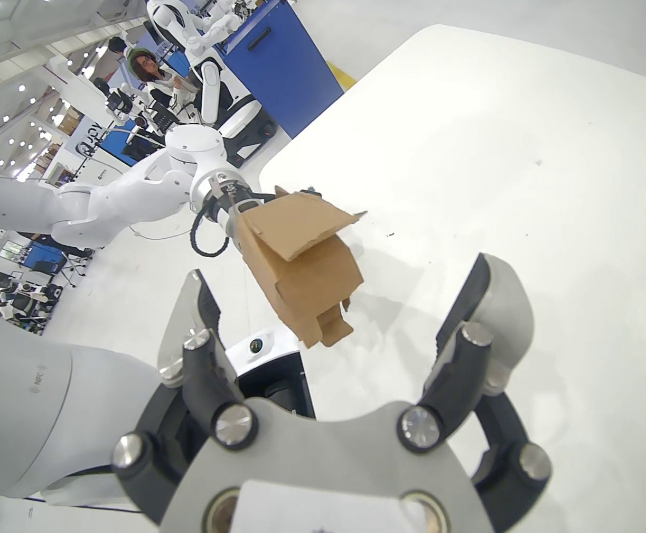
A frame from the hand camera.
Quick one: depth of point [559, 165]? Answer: I'd estimate 291mm.
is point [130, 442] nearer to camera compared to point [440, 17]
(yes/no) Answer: Yes.
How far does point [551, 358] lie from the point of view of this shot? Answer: About 231mm.
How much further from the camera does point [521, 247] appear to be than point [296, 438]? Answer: Approximately 224mm.
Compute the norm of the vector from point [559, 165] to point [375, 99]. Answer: I get 409mm.
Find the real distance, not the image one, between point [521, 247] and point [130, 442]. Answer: Approximately 361mm.
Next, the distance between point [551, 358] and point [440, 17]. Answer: Estimated: 2629mm.
